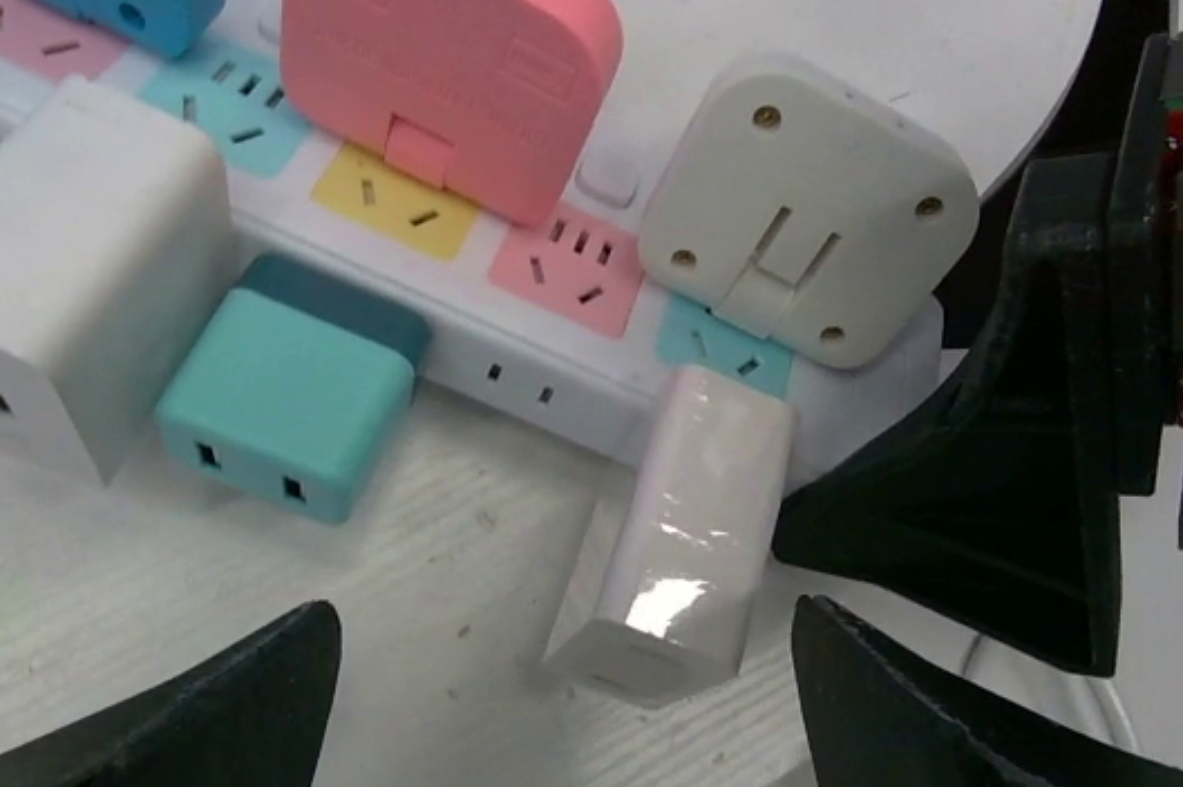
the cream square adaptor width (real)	0.064 m
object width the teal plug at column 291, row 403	0.040 m
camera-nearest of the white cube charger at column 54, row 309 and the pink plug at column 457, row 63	the white cube charger
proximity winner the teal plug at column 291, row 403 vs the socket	the teal plug
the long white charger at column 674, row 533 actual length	0.073 m
